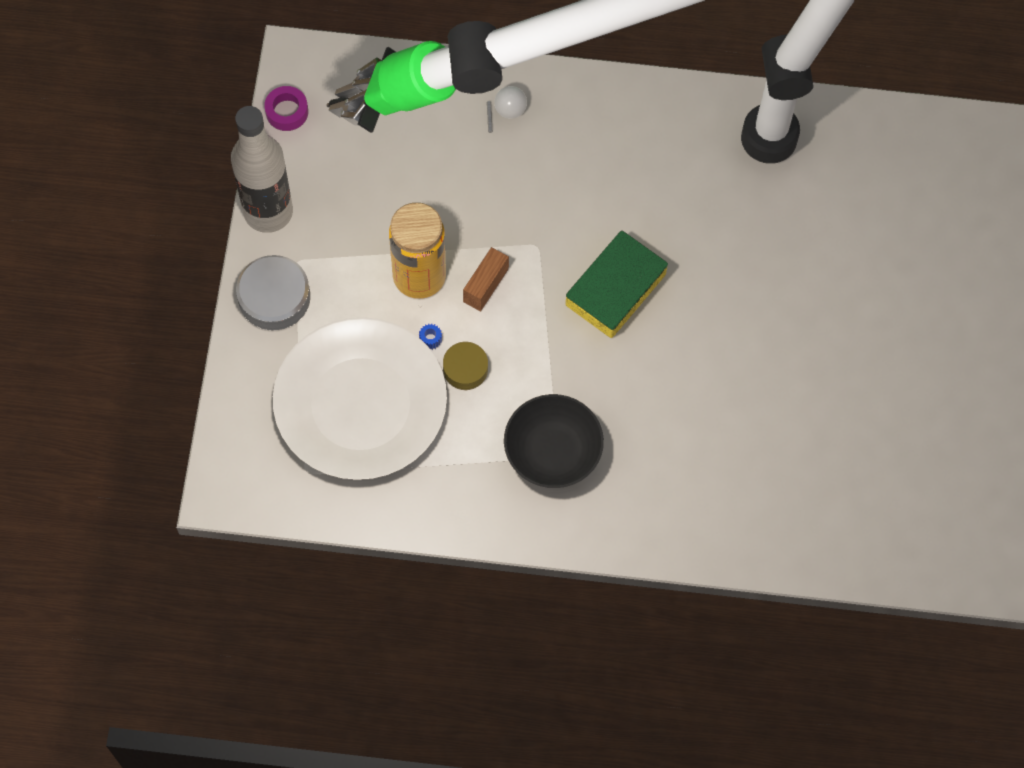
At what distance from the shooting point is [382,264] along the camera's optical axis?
2.609 meters

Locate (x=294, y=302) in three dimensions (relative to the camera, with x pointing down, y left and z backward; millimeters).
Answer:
(-95, 253, -2551)

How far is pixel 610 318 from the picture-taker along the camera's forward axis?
8.379 ft

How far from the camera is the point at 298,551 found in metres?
3.439

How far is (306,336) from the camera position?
2.547 meters

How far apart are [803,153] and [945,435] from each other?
394 millimetres

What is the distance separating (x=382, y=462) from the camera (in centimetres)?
250.1

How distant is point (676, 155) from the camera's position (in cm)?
266.8

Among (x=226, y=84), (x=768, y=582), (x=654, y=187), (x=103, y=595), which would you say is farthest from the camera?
(x=226, y=84)

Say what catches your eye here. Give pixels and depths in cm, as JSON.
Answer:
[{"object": "gear", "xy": [432, 331], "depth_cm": 256.8}, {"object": "bowl", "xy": [553, 441], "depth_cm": 252.5}]

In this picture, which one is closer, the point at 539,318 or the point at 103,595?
the point at 539,318

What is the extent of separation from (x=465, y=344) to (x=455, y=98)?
1.107 feet

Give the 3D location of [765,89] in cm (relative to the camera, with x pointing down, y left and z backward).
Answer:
(-34.3, -29.6, -255.5)

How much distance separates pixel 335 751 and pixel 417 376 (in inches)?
38.38

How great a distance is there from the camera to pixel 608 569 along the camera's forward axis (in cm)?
247.4

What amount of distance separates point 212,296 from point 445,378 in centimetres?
113.0

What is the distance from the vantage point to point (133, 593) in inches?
134.27

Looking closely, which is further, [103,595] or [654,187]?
[103,595]
